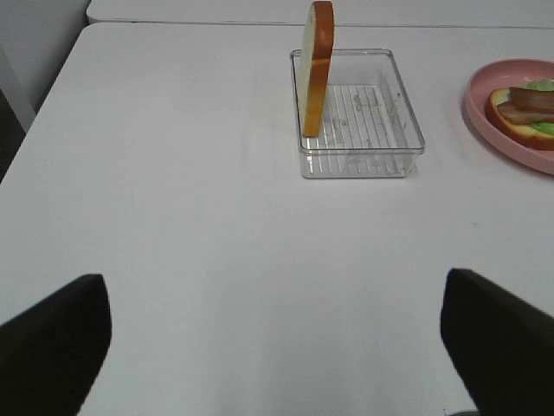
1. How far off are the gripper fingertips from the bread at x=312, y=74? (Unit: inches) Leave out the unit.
14.8
